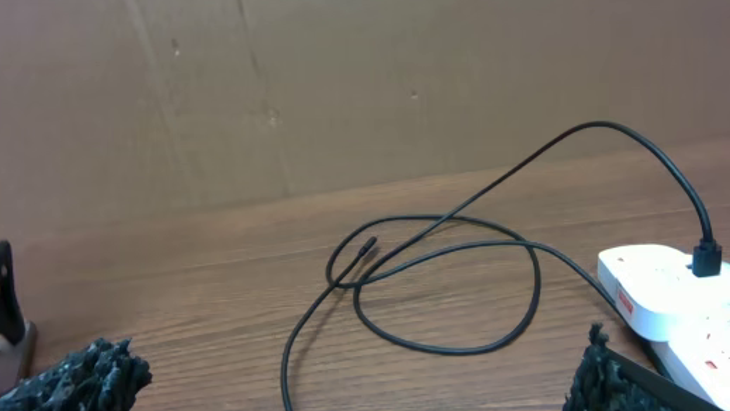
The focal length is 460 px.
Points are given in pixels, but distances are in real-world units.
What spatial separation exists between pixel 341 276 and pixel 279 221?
178 mm

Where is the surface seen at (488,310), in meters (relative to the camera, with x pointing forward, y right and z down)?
(0.370, 0.099, 0.084)

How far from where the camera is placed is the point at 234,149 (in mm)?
637

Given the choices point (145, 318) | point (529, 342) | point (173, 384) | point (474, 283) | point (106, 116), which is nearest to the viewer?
point (529, 342)

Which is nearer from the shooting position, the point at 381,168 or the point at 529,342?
the point at 529,342

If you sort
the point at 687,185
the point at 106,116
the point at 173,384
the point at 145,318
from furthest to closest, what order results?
the point at 106,116
the point at 145,318
the point at 173,384
the point at 687,185

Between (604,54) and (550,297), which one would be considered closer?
(550,297)

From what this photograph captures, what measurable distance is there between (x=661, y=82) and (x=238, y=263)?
0.561 m

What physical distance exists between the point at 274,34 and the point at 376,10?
13.0cm

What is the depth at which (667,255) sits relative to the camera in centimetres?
34.5

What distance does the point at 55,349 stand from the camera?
430mm

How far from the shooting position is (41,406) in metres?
0.068

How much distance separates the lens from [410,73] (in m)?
0.581

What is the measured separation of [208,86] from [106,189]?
0.236m

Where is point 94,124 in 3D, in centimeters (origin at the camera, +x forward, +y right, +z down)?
(63.3, -38.1, -11.4)

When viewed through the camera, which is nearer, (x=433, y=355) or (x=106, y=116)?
(x=433, y=355)

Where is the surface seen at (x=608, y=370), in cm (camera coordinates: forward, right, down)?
(8.5, 4.5, 3.1)

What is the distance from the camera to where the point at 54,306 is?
0.503 m

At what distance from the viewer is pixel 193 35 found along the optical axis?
574 mm

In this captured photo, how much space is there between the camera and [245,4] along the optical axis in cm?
55.5

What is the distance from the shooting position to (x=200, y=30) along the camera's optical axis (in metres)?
0.571

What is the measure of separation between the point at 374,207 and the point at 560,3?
32.7 cm

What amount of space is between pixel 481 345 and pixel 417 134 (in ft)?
1.113
